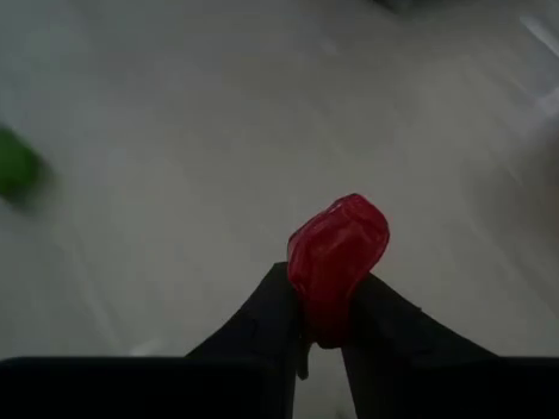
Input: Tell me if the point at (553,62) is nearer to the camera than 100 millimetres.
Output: Nope.
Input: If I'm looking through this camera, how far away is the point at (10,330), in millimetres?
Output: Approximately 158 millimetres.
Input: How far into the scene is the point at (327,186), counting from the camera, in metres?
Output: Approximately 0.190 metres.
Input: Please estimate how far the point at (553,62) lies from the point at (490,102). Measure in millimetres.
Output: Approximately 61 millimetres.
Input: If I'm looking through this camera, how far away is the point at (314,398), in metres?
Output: Approximately 0.148 metres.
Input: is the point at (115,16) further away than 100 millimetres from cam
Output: Yep.
